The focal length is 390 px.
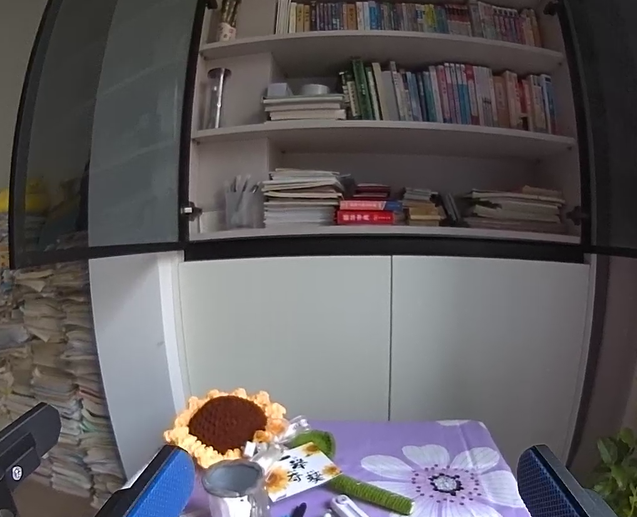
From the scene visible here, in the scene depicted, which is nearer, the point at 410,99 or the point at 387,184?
the point at 410,99

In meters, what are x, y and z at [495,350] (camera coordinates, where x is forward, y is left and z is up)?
(0.835, -0.424, -0.210)

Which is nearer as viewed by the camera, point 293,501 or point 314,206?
point 293,501

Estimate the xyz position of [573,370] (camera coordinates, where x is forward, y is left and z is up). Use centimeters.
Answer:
(81.0, -66.0, -26.5)

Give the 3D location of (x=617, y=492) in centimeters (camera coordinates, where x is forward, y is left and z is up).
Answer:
(41.0, -50.2, -36.8)

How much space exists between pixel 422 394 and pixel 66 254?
2.674ft

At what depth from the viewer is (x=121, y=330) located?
0.881 m

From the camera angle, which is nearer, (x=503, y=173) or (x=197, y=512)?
(x=197, y=512)

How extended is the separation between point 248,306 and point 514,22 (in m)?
1.157

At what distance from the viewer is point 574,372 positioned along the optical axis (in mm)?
810

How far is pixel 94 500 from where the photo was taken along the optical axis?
3.310 feet

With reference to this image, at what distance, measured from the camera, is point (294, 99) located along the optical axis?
3.014 feet

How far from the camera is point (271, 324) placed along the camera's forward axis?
89.6 centimetres

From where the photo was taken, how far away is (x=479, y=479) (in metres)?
0.453

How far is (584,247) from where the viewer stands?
0.809m

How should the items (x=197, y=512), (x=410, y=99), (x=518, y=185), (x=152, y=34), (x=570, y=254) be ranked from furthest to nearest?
(x=518, y=185), (x=410, y=99), (x=570, y=254), (x=152, y=34), (x=197, y=512)

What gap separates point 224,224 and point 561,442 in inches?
42.82

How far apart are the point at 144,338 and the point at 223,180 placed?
44.5 cm

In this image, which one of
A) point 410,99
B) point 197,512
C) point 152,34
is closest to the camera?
point 197,512

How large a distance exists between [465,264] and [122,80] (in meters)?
0.850

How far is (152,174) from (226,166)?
226 millimetres

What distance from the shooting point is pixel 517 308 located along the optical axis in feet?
2.707

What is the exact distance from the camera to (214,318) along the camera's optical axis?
0.913 meters
